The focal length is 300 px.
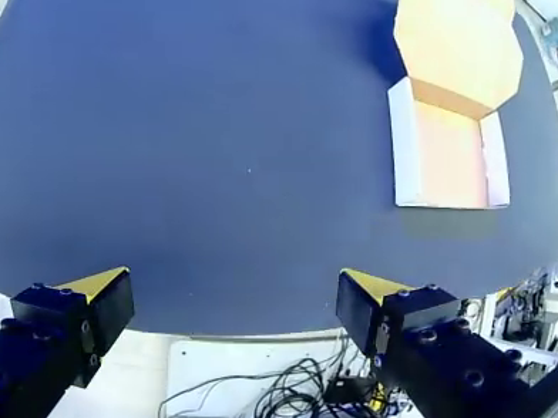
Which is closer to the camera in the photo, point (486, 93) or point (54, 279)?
point (54, 279)

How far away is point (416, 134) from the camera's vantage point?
0.293 meters

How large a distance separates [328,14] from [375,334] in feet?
1.220

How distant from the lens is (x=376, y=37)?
340 millimetres

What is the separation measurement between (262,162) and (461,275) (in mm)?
313

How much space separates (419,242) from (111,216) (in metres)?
0.334

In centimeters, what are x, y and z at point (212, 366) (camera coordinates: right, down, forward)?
(-19.9, 53.3, 89.1)

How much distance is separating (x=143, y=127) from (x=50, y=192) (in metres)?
0.115

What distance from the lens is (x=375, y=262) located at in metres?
0.315

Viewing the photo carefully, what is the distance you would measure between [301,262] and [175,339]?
83.8cm

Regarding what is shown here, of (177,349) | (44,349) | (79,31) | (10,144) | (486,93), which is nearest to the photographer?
(44,349)

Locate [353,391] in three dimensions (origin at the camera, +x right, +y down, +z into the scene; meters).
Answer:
(0.317, 0.730, 1.011)

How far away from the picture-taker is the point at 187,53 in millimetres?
271

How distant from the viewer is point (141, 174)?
25.4 centimetres

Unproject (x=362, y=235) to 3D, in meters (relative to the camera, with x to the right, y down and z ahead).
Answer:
(0.089, 0.029, 0.312)

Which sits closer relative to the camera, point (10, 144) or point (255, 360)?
point (10, 144)

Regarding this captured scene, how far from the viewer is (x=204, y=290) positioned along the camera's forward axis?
0.871 feet

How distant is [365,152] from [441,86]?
0.457 ft

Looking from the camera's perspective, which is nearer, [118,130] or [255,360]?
[118,130]

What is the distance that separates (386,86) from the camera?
33.6 cm

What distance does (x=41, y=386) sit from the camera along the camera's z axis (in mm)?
43

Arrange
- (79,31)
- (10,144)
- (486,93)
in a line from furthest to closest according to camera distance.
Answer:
(486,93) → (79,31) → (10,144)

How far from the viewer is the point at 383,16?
349 millimetres
